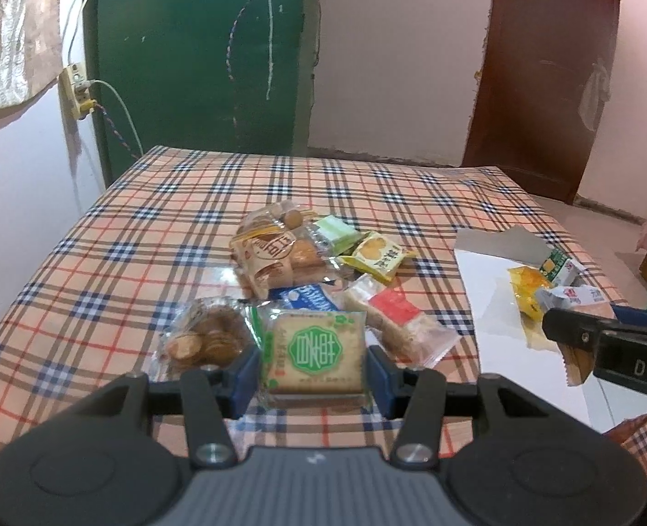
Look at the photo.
the spot at (575,382) z distance from camera:
137 mm.
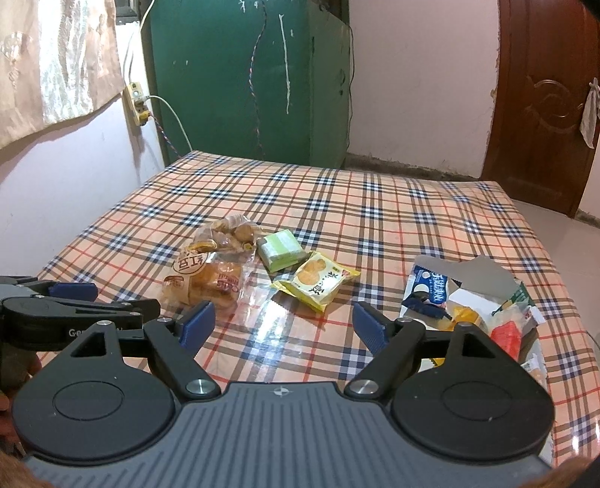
the spot at (360,116) z distance from camera:
1394 mm.
